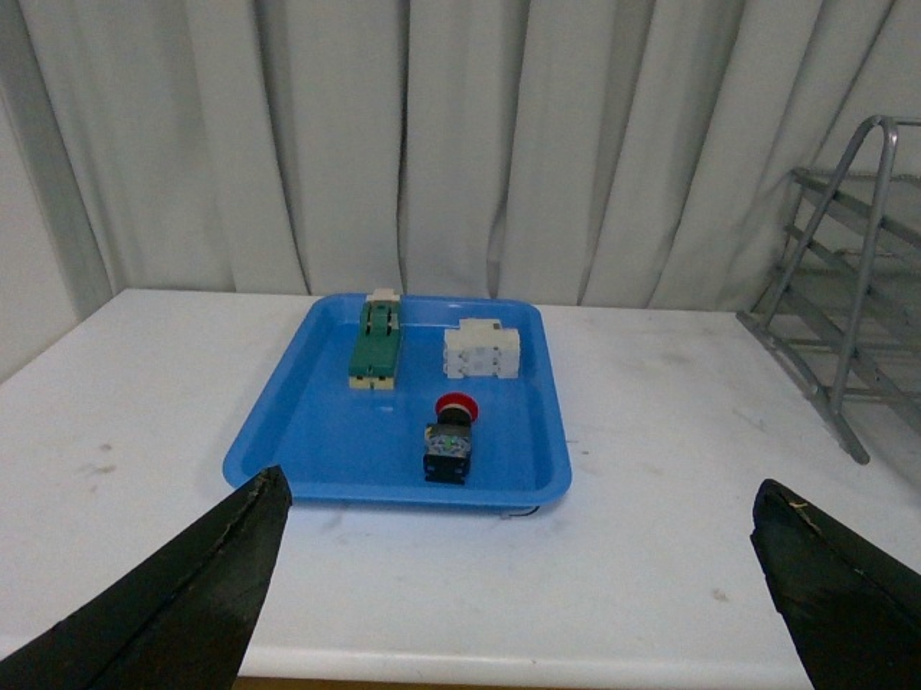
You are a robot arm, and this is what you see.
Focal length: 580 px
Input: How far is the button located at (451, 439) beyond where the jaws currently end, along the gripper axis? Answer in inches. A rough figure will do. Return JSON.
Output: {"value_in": 11}
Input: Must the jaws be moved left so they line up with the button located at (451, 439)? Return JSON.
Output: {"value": true}
